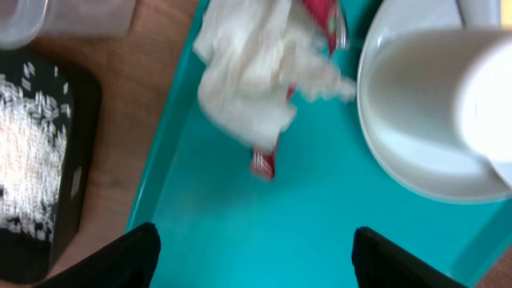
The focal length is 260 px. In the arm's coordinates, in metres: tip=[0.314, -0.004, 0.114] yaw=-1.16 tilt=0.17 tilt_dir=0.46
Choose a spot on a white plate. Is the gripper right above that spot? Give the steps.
White plate: at (454, 177)
Spot straight below the gripper: (256, 153)
Gap right in the image ~ 0.158 m
Gap up in the image ~ -0.022 m
Image right, in the arm's axes = (cos(yaw), sin(yaw)) = (cos(-1.16), sin(-1.16)) = (0.399, -0.917)
Image up, in the arm's axes = (-sin(yaw), cos(yaw)) = (0.917, 0.399)
Move = gap right * image right + gap up * image up = 0.158 * (0.399, -0.917) + (-0.022) * (0.917, 0.399) = (0.043, -0.154) m
New position = tip + move = (0.314, -0.004) + (0.043, -0.154) = (0.357, -0.158) m
Distance to move = sqrt(0.043**2 + (-0.154)**2) = 0.160 m
Lined up (within 0.02 m)? 0.160 >= 0.02, so no
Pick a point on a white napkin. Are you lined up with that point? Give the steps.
White napkin: at (257, 38)
Spot straight below the gripper: (256, 153)
Gap right in the image ~ -0.001 m
Gap up in the image ~ 0.073 m
Image right, in the arm's axes = (cos(yaw), sin(yaw)) = (cos(-1.16), sin(-1.16)) = (0.399, -0.917)
Image up, in the arm's axes = (-sin(yaw), cos(yaw)) = (0.917, 0.399)
Move = gap right * image right + gap up * image up = -0.001 * (0.399, -0.917) + 0.073 * (0.917, 0.399) = (0.067, 0.030) m
New position = tip + move = (0.314, -0.004) + (0.067, 0.030) = (0.381, 0.026) m
Distance to move = sqrt(0.067**2 + 0.030**2) = 0.073 m
Lined up (within 0.02 m)? 0.073 >= 0.02, so no
